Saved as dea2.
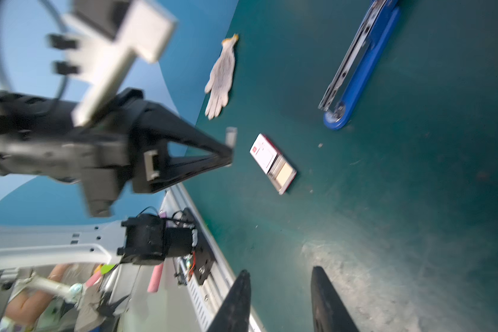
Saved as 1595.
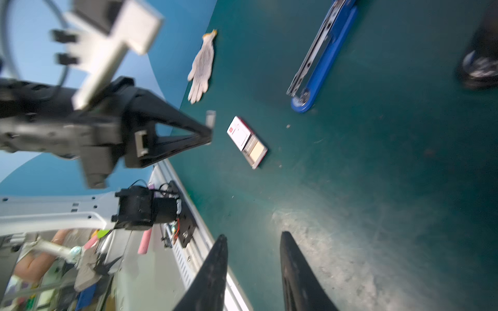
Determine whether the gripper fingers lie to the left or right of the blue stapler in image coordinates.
left

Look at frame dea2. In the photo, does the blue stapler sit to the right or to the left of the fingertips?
right

